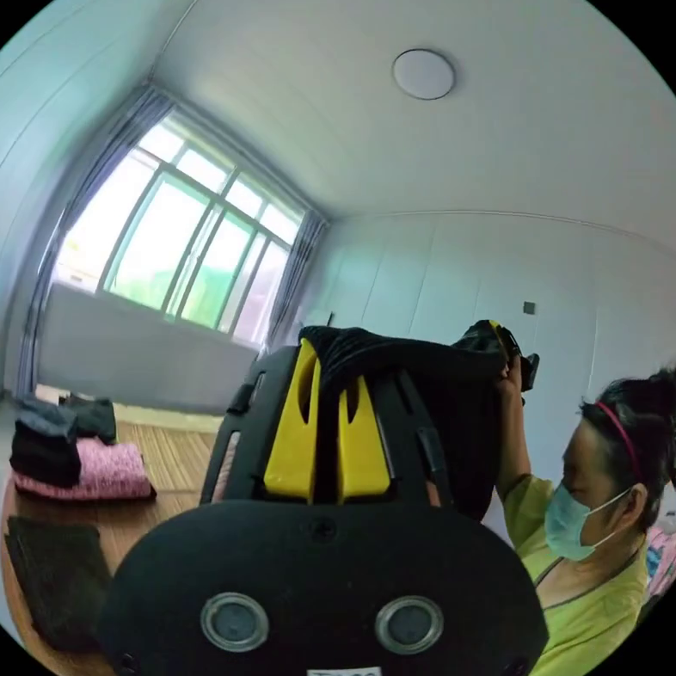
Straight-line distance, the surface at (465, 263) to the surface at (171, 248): 3.1m.
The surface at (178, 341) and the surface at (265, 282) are 1.4m apart.
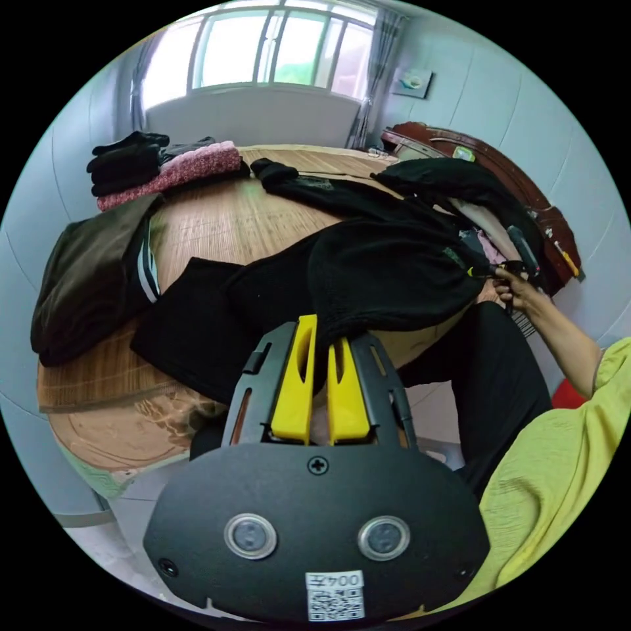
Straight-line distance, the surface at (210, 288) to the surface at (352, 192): 0.6m.
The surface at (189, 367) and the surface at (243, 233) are 0.3m apart.
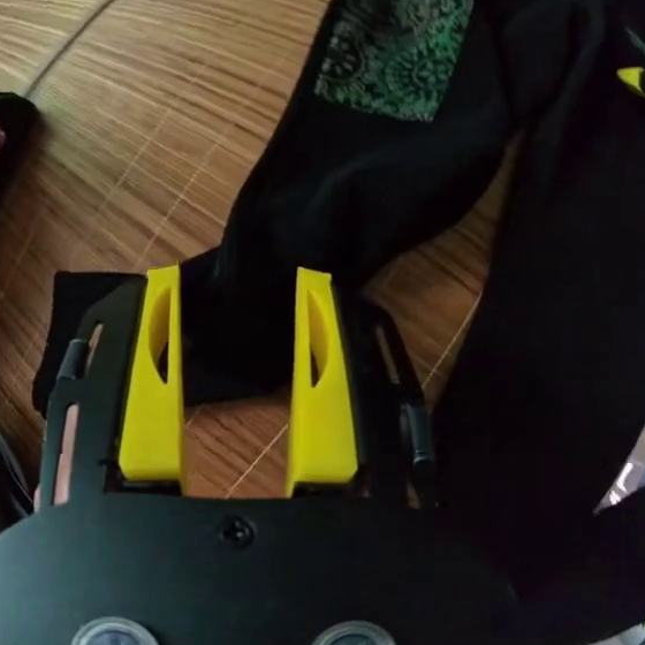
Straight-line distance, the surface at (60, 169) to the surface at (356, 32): 0.3m.
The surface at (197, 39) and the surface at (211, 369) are 0.3m apart.
